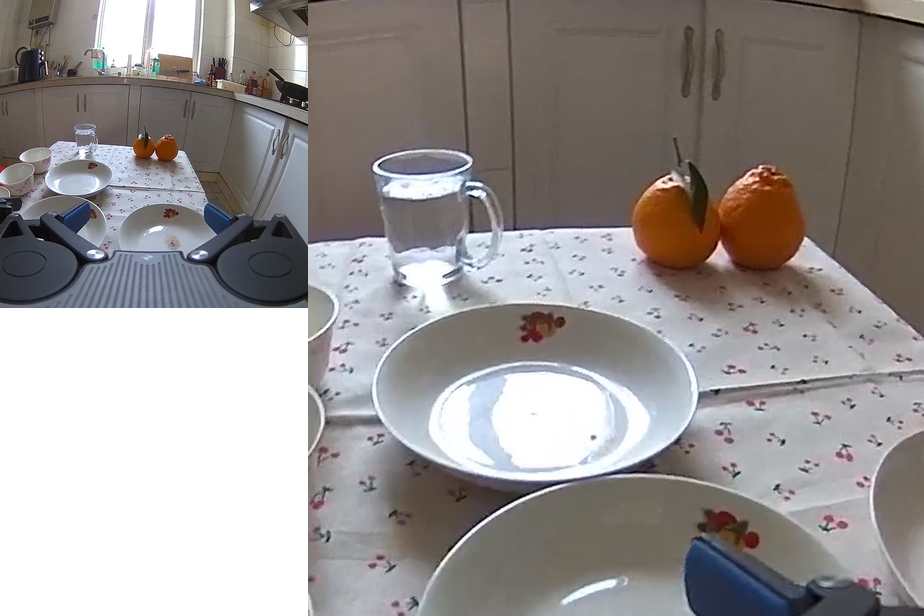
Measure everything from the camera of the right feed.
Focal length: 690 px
Out of pixel <332, 8> and pixel <657, 144>, closest to the camera is pixel <332, 8>.
Of the pair pixel <738, 604> and pixel <419, 49>, the one farther out is pixel <419, 49>.
Taking depth into account, pixel <419, 49> and pixel <332, 8> are eighteen centimetres apart.
Between pixel <906, 71> and pixel <779, 380>, the one that comes first in depth is pixel <779, 380>.
In the real scene, pixel <906, 71> and pixel <738, 604> are separated by one hundred thirty-seven centimetres, point to point.
Pixel <910, 224> lies at roughly one hundred thirty centimetres from the camera.
